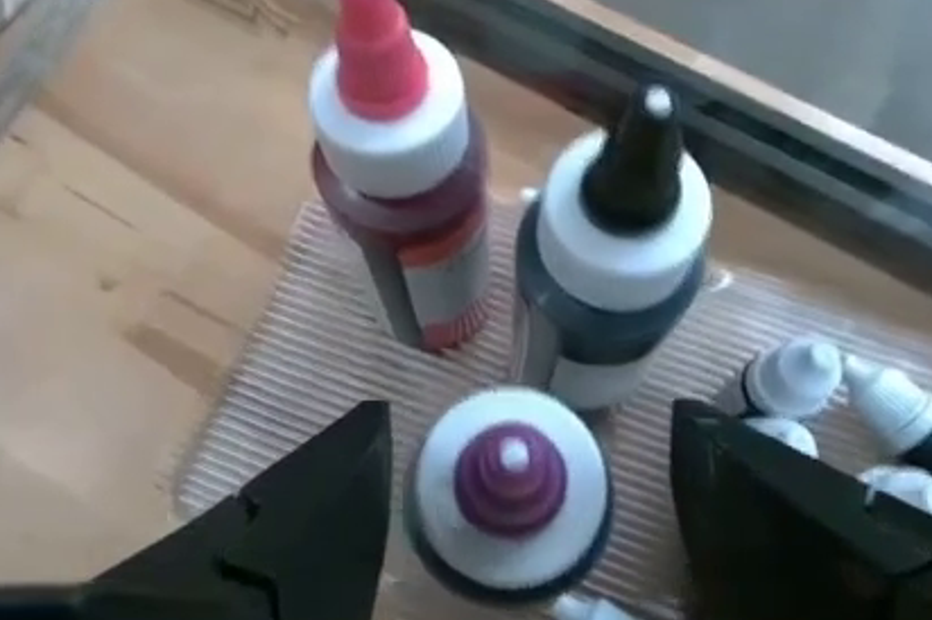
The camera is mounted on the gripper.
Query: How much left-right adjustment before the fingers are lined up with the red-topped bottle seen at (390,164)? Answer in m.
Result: Left by 0.023 m.
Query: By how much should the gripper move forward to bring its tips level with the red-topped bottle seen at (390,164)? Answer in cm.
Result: About 2.9 cm.
